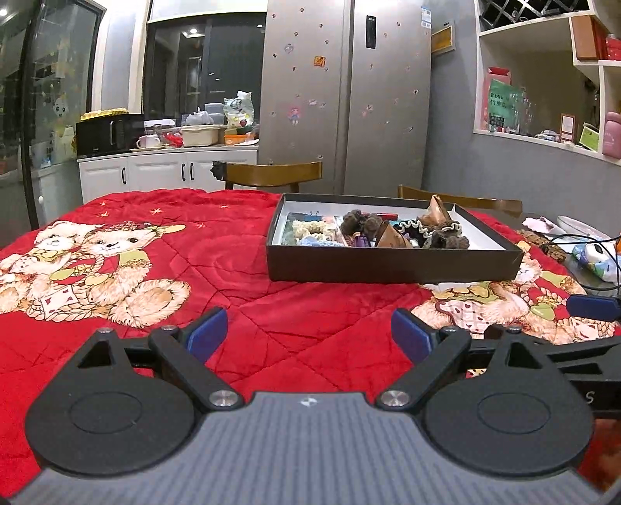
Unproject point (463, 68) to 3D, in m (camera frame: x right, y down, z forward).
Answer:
(0.803, -0.927, 1.170)

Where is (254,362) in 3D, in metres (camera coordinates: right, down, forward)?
(-0.041, 0.086, 0.197)

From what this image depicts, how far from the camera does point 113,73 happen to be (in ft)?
5.489

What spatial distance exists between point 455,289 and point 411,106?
1440 millimetres

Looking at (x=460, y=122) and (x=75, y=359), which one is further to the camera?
(x=460, y=122)

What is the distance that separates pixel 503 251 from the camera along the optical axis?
0.994ft

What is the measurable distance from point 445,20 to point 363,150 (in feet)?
3.336

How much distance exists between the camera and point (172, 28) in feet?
5.586

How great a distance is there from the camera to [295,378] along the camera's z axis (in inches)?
7.34

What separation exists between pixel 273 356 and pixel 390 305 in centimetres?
12.7

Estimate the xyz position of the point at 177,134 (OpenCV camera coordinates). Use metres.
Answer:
(-0.954, -0.787, 1.821)

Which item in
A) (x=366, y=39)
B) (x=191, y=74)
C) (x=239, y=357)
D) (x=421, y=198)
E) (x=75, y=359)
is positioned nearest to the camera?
(x=75, y=359)

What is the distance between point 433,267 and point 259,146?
4.206 feet

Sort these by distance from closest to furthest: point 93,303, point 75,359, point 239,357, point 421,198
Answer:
1. point 75,359
2. point 239,357
3. point 93,303
4. point 421,198

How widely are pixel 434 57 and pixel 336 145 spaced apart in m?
0.884

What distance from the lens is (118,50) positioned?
159.6cm

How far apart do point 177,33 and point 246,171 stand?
5.716ft

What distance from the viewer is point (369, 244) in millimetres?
378

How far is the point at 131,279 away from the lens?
277 millimetres

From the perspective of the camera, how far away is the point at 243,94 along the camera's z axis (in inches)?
70.57

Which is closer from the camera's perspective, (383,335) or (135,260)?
(383,335)

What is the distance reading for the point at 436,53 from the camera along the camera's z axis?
53.61 inches

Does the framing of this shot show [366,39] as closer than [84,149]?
Yes
